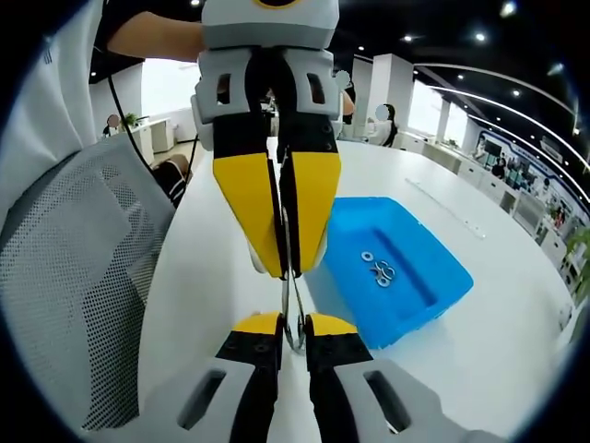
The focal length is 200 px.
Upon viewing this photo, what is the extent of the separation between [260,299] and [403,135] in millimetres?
3927

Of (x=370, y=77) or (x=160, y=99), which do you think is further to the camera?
(x=370, y=77)

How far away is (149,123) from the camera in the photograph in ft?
8.592

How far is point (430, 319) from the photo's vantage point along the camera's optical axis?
10.3 cm

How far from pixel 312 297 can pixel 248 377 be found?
0.134 meters

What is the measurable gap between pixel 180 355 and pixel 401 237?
27.8 cm

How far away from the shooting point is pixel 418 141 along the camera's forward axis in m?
2.538

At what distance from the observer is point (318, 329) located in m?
0.084

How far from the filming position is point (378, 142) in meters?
1.884

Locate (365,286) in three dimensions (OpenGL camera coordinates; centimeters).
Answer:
(5.5, -4.8, -14.5)

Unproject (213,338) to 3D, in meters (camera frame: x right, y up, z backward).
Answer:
(-0.068, -0.092, -0.131)

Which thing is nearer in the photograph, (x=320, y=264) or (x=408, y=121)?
(x=320, y=264)

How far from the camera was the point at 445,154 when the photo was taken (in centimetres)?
226.8

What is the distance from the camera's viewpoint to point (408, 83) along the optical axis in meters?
2.930

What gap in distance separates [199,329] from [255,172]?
14.3cm

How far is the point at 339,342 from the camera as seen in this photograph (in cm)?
7.3

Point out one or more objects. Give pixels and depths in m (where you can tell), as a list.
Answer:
- container [433,268]: 0.180 m
- thin metal tweezers [286,303]

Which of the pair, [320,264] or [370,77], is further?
[370,77]
